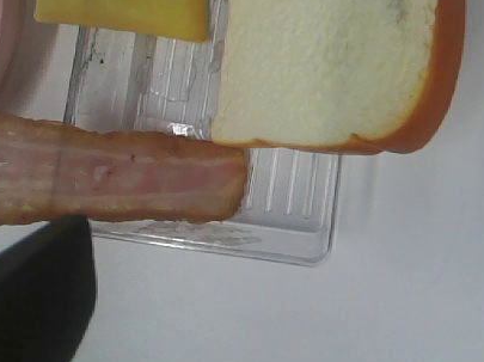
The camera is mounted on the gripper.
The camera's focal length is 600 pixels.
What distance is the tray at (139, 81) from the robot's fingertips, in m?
Approx. 0.244 meters.
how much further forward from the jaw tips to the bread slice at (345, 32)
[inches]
Approx. 6.1 inches.
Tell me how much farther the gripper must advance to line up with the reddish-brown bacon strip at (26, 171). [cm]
Approx. 14.0 centimeters.
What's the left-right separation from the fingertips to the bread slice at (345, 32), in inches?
0.4 inches right.
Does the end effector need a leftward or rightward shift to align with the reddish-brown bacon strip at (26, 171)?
Left.
